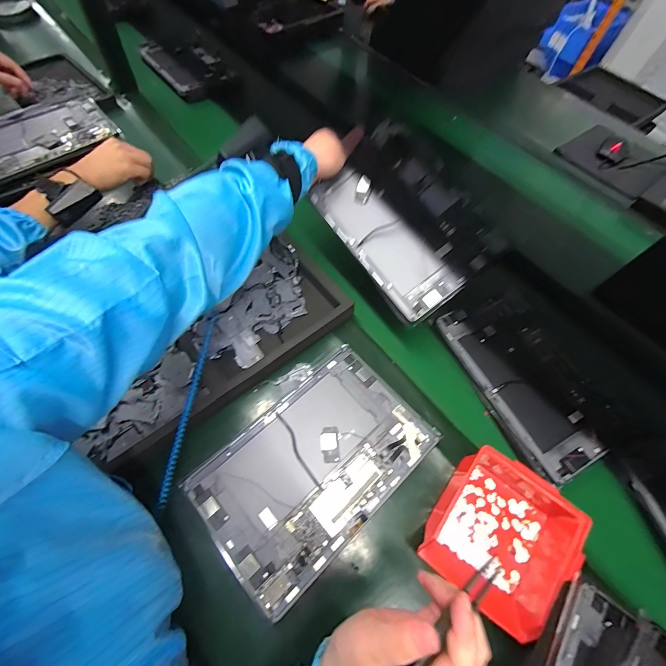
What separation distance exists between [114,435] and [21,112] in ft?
2.083

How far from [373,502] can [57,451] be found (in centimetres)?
29.6

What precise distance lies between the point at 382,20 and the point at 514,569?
125.3 cm

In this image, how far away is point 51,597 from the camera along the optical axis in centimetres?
17.0

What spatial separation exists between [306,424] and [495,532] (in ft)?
0.817

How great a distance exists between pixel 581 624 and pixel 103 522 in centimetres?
38.1

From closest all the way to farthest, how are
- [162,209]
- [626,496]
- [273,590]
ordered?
[162,209]
[273,590]
[626,496]

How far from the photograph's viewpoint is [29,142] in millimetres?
567

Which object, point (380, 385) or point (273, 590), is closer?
point (273, 590)

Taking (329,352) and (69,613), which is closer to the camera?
(69,613)

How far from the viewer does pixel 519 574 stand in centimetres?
35.9

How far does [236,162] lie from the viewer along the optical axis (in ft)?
1.144

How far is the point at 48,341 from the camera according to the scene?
0.188 m

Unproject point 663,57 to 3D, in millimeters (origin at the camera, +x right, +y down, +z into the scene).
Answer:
(1559, -1302, 1546)

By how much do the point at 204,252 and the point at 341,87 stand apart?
99.3cm

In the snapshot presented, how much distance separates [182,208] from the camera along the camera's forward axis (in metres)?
0.302

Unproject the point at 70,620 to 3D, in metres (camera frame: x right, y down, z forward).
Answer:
(-0.141, 0.154, 0.176)

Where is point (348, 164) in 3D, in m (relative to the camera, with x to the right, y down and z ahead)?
(0.021, -0.231, 0.449)

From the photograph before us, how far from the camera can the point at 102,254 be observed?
0.781 feet

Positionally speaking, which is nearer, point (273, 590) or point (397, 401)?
point (273, 590)

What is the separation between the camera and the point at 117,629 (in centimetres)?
19.8

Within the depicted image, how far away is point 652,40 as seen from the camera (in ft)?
5.010

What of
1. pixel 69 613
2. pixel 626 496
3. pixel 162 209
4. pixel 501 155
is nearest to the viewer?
pixel 69 613
